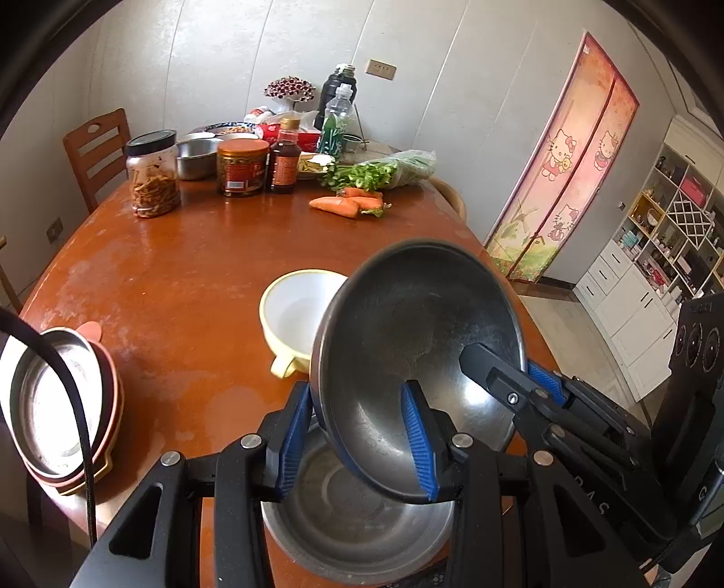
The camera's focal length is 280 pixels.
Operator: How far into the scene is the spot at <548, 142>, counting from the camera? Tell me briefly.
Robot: Somewhere near 1138 mm.
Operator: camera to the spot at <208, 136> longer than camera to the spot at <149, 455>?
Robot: Yes.
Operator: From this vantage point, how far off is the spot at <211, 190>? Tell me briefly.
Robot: It's 451 mm away.
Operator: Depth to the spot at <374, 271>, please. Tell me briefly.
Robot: I'd say 122 mm.
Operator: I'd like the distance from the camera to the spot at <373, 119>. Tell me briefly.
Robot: Its depth is about 1025 mm.
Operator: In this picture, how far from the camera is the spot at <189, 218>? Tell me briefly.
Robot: 376 mm, roughly.
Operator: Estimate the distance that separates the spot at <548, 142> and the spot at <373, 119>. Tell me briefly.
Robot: Just about 1093 mm.
